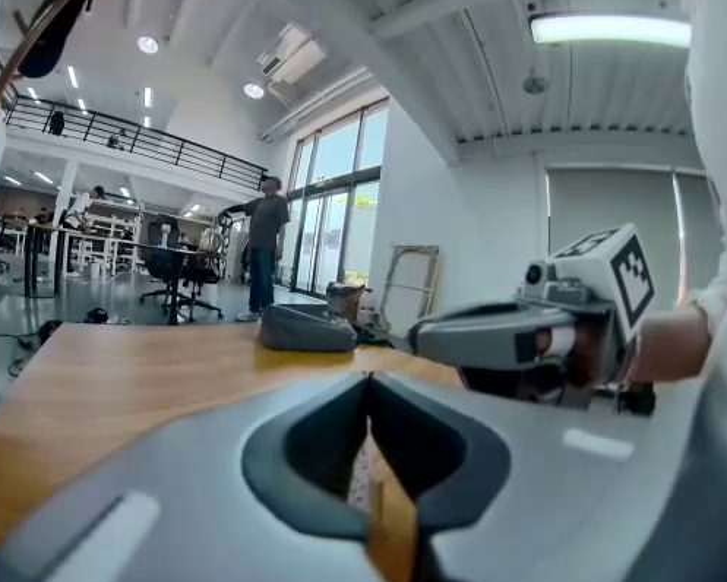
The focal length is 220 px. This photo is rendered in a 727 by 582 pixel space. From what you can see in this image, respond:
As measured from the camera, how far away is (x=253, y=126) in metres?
4.833

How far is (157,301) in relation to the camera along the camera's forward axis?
214.5 centimetres

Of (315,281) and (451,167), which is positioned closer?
(451,167)

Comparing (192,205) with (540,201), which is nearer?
(540,201)

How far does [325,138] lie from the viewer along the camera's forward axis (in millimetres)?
4674

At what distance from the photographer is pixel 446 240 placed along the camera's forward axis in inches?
106.30

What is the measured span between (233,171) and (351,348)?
6.446 meters

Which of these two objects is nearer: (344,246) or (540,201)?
(540,201)

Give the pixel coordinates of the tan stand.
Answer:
(386,534)

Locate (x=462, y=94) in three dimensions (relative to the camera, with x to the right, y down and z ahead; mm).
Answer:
(1008, -1923, 1580)

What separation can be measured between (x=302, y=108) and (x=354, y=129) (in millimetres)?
1497

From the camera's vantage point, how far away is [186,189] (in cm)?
427.0

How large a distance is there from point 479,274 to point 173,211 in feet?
25.664

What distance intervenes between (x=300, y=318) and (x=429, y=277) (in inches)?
92.63

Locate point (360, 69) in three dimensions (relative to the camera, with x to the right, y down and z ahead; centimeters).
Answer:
(-4.6, -433.6, 309.7)

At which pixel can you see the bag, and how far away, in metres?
[306, 329], 0.667 metres

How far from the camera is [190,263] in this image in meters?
1.976

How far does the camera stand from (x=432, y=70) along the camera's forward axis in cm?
135.6

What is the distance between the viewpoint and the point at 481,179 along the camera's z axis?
2.387 m
